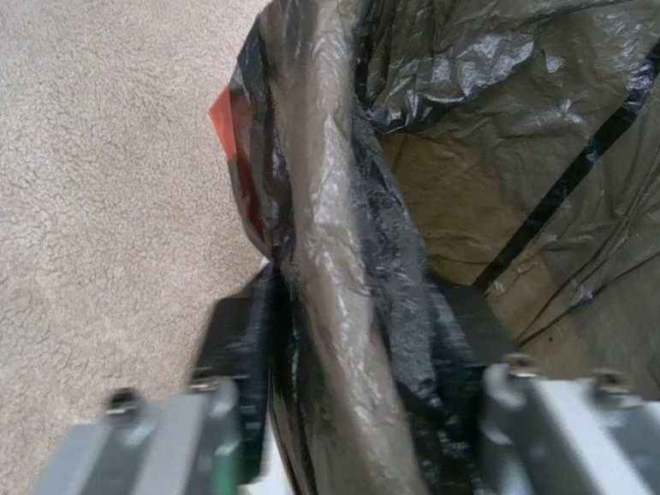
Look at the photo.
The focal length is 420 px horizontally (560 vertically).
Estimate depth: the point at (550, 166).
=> Somewhere near 26.5 cm.
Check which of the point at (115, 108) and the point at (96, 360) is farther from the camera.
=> The point at (115, 108), by depth.
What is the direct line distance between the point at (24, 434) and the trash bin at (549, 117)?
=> I get 34.1 cm.
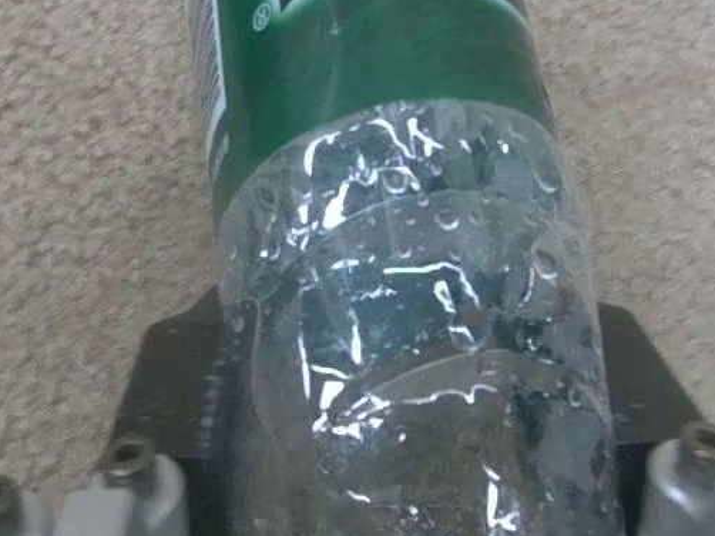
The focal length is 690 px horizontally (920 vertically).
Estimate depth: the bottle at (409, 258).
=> Somewhere near 9.2 cm.
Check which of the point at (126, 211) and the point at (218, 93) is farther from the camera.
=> The point at (126, 211), by depth.
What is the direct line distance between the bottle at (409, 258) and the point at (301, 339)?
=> I get 1.7 cm.
